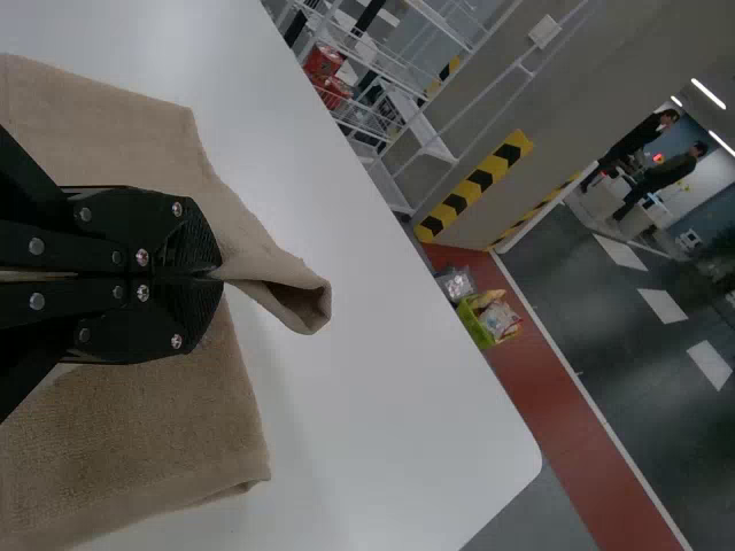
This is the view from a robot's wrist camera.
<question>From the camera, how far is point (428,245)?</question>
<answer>It's about 2709 mm away.</answer>
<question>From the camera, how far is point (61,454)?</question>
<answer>It's about 252 mm away.</answer>
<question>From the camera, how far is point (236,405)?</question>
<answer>It's about 319 mm away.</answer>
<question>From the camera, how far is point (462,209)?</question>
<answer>It's about 2508 mm away.</answer>
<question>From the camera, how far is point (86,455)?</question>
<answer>It's about 258 mm away.</answer>
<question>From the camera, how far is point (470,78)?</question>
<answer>It's about 2432 mm away.</answer>
